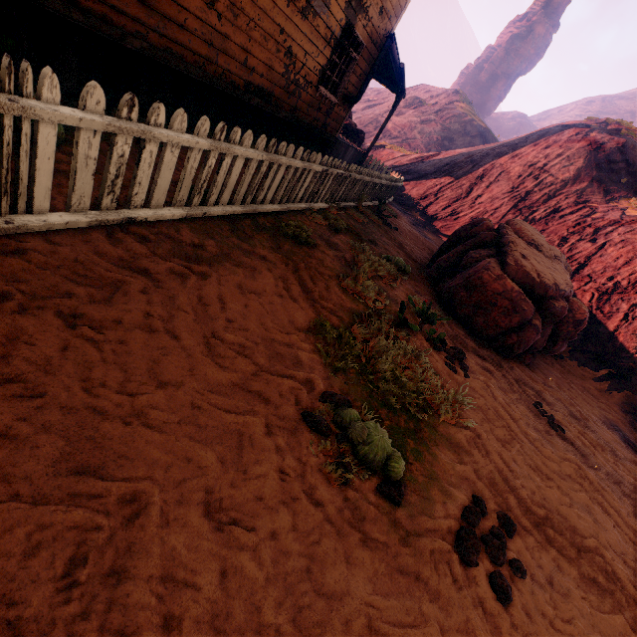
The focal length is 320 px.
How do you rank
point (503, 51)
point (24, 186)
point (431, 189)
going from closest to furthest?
point (24, 186)
point (431, 189)
point (503, 51)

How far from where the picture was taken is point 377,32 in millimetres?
8773

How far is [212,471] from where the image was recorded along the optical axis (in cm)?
163

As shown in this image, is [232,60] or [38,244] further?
[232,60]

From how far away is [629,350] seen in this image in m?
8.22

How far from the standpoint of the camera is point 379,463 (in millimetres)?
2082

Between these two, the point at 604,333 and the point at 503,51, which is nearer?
the point at 604,333

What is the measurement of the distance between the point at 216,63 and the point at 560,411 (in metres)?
8.27

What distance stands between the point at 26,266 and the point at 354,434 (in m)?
2.32

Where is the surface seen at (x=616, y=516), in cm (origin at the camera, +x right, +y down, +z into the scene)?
(335, 222, 358)

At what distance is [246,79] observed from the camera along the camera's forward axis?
20.4 feet

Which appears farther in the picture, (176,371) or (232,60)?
(232,60)

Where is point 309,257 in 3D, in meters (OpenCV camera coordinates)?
(-0.13, -0.85, 4.43)

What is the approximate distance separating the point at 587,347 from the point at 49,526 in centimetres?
1094

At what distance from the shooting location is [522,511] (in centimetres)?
273

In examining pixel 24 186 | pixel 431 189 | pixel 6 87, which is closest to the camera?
pixel 6 87

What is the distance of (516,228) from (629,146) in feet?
40.4

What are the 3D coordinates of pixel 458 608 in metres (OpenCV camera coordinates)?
(0.78, 1.62, 1.78)

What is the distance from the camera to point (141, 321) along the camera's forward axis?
215cm

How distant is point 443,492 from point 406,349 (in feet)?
5.12

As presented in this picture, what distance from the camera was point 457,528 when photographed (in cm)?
218

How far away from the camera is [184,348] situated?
7.12 ft

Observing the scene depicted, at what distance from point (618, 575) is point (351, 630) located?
2973 mm
